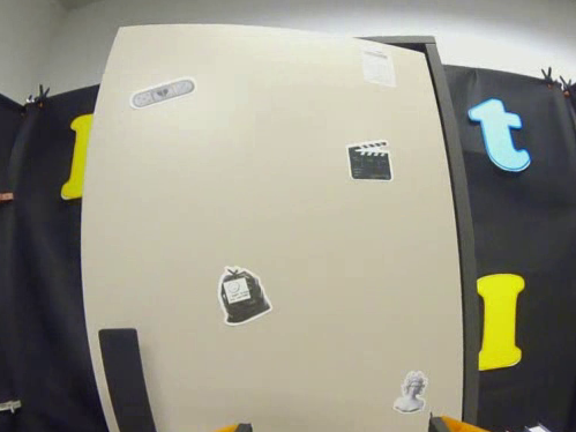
1. Camera-wise, the door located at (281, 296) or point (514, 277), which is closer?
door located at (281, 296)
2. Does point (328, 16) or point (350, 179) sit farther from the camera?
point (328, 16)
3. How long would a straight line from point (61, 36) to the door located at (281, 296) be? I need it in inches. A rough figure will do. Number only.
53
4. How far is point (389, 117) from me, looking through this camera? I need it in inches. A rough figure will do. Number only.
14
5. how far is it point (514, 277) to point (328, 16)
I need it in inches. A rough figure will do. Number only.
45
6. How far into the scene is point (23, 300), counting from the camera? I need it in inches. A rough figure will do. Number only.
30
7. Estimate how far from the lens point (61, 36) is. I need it in inches. A rough figure will do. Number only.
39
